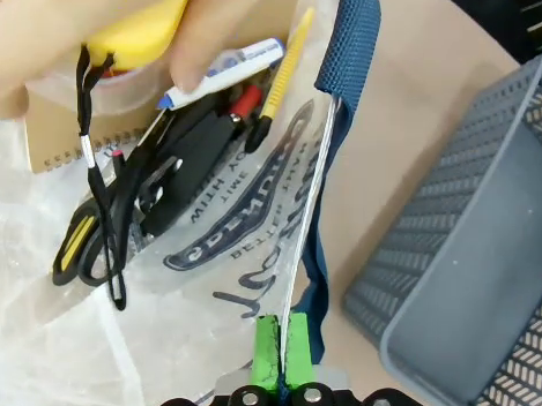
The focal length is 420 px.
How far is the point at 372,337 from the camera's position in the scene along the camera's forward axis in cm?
29.2

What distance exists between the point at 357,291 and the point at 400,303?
0.262 ft

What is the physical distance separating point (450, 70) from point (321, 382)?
15.34 inches

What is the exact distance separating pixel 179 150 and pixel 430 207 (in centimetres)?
20.3

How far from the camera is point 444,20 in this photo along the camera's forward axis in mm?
398

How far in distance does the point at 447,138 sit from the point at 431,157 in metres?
0.029

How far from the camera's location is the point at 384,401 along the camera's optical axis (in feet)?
0.293

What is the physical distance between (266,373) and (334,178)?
0.928 ft

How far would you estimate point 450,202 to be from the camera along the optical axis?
302 mm

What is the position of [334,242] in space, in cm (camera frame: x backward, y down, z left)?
(-37.8, 3.6, -5.8)

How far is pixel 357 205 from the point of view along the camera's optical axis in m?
0.382

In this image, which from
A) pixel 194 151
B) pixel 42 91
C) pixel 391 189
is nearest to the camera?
pixel 42 91

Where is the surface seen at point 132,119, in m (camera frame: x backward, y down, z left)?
(-0.291, -0.062, 0.100)

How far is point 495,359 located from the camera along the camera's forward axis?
406 mm

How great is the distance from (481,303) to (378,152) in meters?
0.197

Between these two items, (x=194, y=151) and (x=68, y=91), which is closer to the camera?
(x=68, y=91)

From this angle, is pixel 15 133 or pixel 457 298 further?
pixel 457 298

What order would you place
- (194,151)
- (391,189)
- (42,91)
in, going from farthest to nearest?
(391,189)
(194,151)
(42,91)

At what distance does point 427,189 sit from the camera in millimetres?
360

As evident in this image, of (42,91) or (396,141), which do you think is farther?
(396,141)

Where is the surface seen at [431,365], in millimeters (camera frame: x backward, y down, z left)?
(-393, 165, -170)

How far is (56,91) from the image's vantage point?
228mm

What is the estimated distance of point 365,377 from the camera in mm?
382
